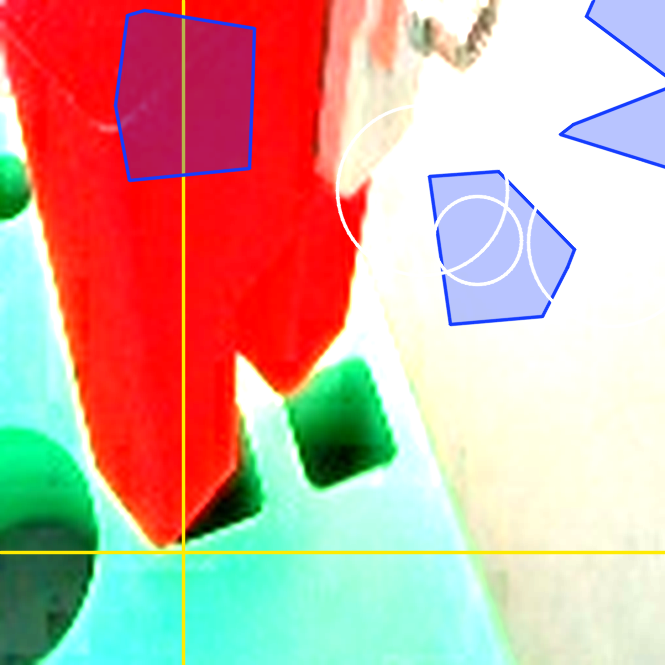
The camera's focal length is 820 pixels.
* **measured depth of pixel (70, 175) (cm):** 10.9
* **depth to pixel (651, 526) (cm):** 28.9
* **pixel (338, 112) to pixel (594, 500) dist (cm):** 19.5
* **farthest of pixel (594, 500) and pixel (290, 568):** pixel (594, 500)
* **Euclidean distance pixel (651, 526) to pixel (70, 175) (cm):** 23.7
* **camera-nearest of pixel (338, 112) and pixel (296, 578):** pixel (338, 112)
